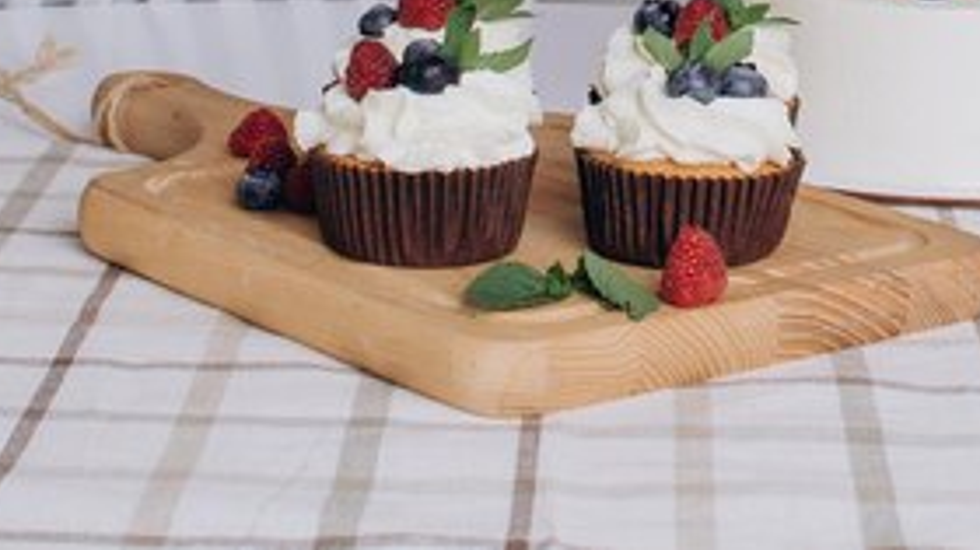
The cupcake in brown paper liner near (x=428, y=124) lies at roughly 1.53 meters from the camera.
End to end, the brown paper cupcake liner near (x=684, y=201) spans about 0.07 meters.
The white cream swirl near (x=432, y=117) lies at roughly 1.54 meters from the camera.
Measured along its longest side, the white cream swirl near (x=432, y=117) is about 0.08 meters.
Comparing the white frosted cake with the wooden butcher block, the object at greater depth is the white frosted cake.
